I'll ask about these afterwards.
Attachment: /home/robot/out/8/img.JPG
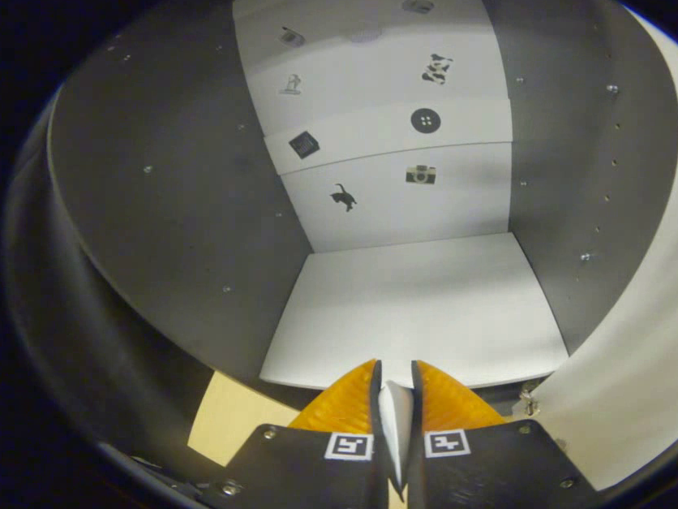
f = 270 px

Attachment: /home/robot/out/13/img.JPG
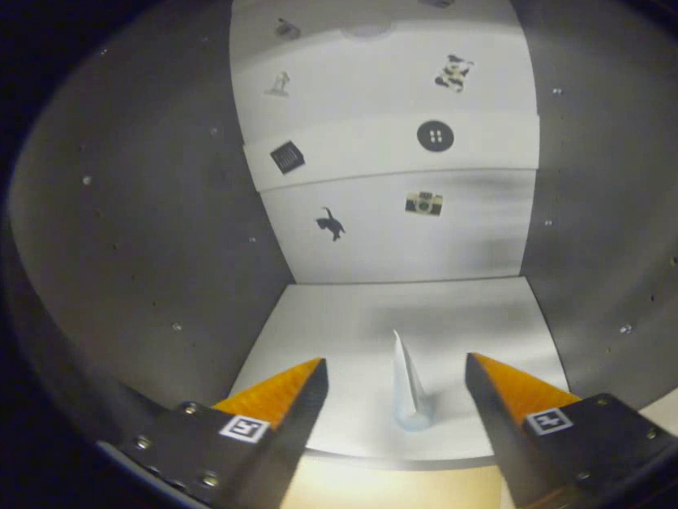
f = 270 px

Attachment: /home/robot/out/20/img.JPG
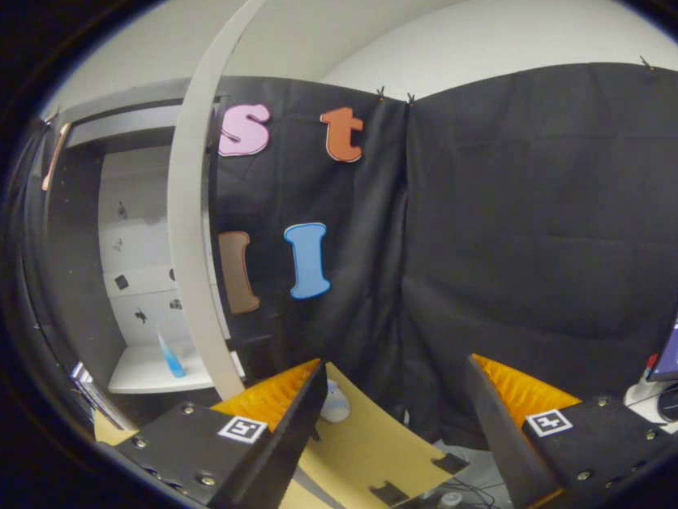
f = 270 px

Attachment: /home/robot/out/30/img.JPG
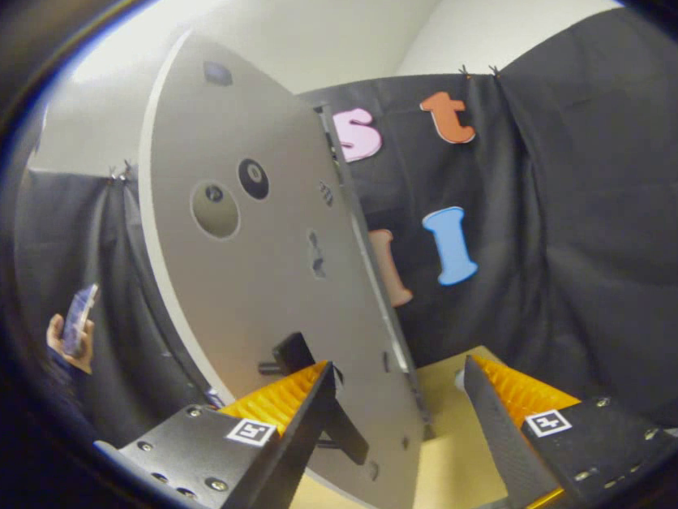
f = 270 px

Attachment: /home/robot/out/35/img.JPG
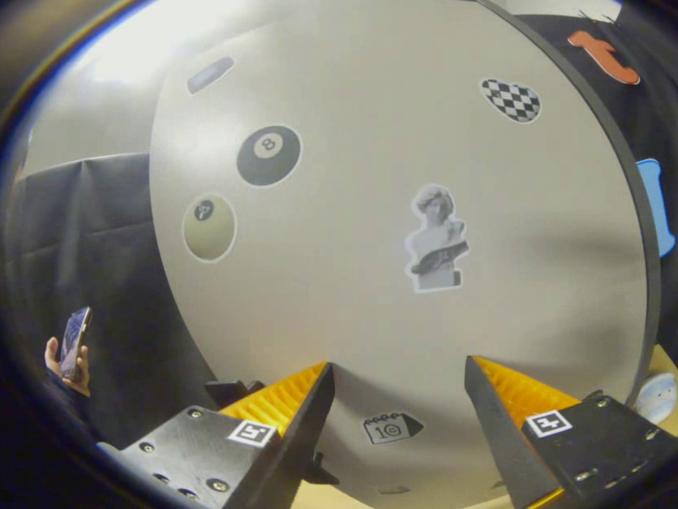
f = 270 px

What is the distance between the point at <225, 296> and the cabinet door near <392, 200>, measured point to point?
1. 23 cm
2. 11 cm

2. 11 cm

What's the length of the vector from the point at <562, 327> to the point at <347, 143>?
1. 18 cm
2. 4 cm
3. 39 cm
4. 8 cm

1. 18 cm

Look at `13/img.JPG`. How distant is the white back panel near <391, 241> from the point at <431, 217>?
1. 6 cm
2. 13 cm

1. 6 cm

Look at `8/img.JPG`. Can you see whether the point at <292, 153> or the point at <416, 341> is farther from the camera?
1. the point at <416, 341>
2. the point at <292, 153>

2. the point at <292, 153>

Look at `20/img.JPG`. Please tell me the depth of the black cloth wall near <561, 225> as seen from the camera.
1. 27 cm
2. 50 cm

2. 50 cm

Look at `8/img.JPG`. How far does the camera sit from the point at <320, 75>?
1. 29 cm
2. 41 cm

1. 29 cm

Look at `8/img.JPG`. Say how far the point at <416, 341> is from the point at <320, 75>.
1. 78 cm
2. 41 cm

2. 41 cm

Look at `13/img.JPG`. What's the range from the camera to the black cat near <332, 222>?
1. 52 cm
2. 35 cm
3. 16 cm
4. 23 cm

2. 35 cm

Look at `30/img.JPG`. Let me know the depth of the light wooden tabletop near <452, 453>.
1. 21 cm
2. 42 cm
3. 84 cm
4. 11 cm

2. 42 cm

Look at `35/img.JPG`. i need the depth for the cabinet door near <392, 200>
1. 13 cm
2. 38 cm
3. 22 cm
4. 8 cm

1. 13 cm

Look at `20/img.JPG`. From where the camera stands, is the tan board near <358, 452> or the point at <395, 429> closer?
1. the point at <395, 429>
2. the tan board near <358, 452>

2. the tan board near <358, 452>

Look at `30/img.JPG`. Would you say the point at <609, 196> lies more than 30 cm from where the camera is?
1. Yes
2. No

1. Yes

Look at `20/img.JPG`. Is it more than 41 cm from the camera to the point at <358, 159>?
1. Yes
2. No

1. Yes

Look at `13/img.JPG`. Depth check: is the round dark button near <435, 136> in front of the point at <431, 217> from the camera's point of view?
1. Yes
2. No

1. Yes

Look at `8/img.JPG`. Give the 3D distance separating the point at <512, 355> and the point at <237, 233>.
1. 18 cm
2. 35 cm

2. 35 cm

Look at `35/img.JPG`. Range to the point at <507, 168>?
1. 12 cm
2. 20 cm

1. 12 cm

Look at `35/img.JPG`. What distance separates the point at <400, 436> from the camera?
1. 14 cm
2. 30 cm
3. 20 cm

1. 14 cm

